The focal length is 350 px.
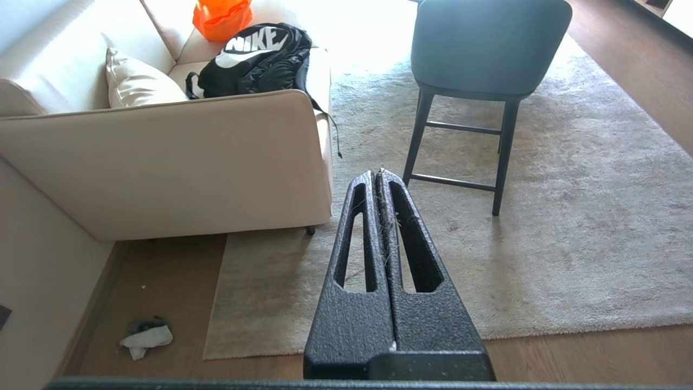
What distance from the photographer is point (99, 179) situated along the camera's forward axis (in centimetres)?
100.7

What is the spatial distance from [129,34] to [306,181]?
0.854m

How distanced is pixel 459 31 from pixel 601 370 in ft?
3.431

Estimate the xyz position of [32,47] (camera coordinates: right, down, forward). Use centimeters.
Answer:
(-84.1, -40.0, 93.2)

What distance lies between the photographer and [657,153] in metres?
1.525

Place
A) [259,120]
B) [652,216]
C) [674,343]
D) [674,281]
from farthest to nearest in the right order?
[652,216] → [674,281] → [674,343] → [259,120]

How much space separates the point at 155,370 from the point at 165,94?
0.852 metres

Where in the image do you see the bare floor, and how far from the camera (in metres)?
(162,281), 1.298 metres

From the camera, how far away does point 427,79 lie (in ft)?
3.403

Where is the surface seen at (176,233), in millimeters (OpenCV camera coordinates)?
(-601, 128, 1223)

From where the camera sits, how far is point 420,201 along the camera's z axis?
143.5 cm

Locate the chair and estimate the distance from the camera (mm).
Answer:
(482, 59), 942 mm

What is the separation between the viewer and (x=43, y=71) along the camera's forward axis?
0.907 meters

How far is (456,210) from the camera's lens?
4.581 feet

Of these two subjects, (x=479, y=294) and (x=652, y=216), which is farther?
(x=652, y=216)

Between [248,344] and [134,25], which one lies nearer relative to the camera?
[248,344]

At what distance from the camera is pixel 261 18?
178.2cm

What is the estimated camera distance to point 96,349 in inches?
45.32

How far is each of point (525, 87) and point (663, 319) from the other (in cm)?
86.1
